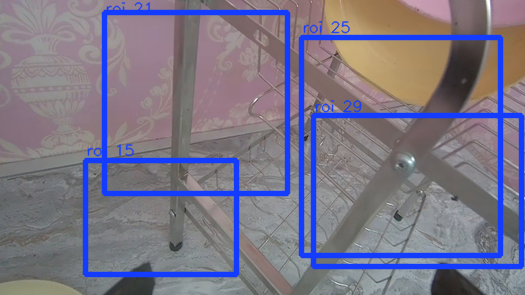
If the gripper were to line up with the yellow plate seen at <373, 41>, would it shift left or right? right
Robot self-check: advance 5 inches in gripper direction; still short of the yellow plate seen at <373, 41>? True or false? True
